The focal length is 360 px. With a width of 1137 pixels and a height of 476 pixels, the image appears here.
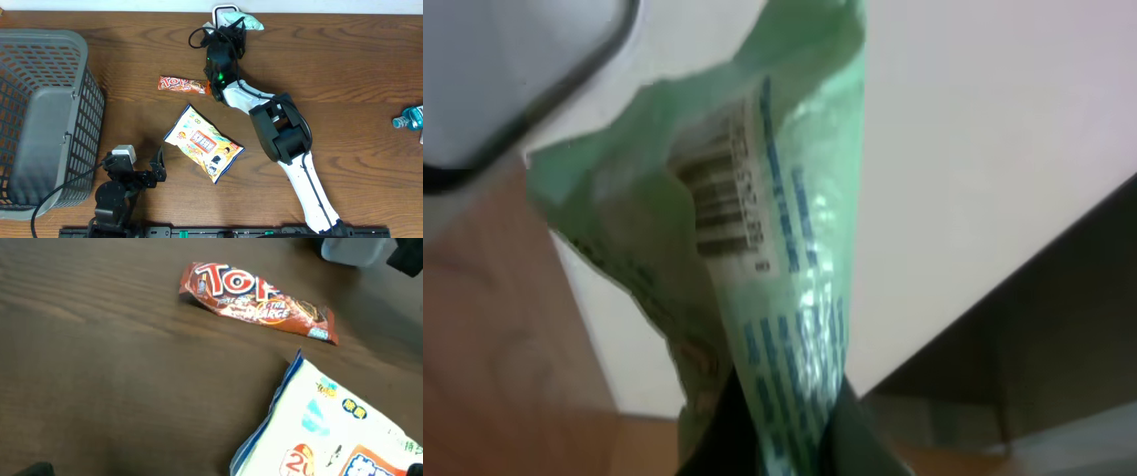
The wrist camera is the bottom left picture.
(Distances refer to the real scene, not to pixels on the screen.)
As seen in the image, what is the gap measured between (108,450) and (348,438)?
15.6 centimetres

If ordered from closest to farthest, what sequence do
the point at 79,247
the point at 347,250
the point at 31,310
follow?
the point at 31,310 < the point at 79,247 < the point at 347,250

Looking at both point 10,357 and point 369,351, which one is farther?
point 369,351

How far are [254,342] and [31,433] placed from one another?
19.7 cm

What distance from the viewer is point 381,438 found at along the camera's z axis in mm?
239

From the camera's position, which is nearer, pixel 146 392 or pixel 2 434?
pixel 2 434

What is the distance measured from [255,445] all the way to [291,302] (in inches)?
6.80

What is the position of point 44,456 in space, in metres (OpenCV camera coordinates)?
(-0.099, 0.060, 0.218)

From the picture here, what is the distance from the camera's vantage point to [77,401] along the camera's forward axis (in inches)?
9.76

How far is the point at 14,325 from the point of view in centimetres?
27.6

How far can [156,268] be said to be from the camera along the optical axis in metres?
0.373

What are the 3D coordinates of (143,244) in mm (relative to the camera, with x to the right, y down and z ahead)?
(-74, -123, 396)

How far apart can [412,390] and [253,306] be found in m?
0.182

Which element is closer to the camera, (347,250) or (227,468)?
(227,468)

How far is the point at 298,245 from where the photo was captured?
0.497m

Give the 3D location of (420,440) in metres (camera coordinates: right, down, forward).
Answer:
(0.184, 0.073, 0.308)

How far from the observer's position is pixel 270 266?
0.435 m

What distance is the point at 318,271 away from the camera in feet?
1.514

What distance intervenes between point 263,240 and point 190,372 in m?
0.264

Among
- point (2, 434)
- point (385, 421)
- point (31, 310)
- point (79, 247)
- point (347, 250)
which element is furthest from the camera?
point (347, 250)

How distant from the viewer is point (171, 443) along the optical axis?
24.5 centimetres

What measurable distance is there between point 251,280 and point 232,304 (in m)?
0.030

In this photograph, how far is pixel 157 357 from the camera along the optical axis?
29.4cm
